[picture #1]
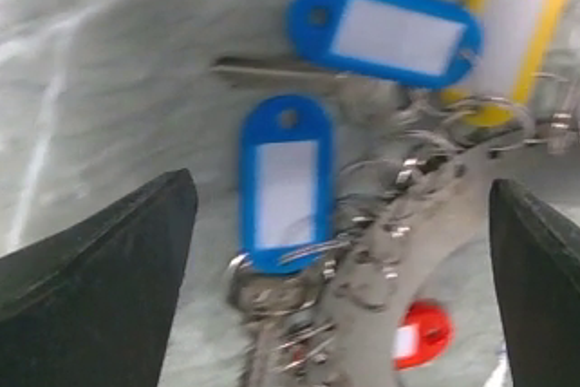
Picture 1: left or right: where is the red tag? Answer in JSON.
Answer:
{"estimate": "right"}
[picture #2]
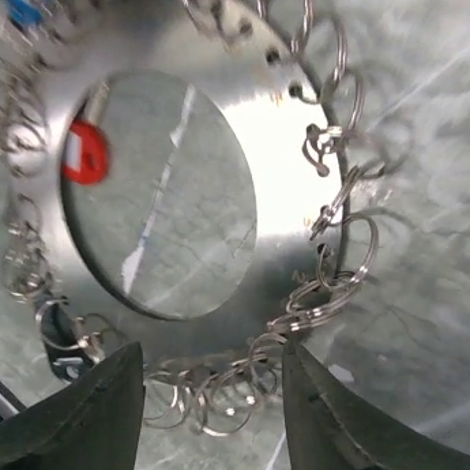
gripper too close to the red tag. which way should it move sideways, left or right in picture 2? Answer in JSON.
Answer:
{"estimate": "right"}
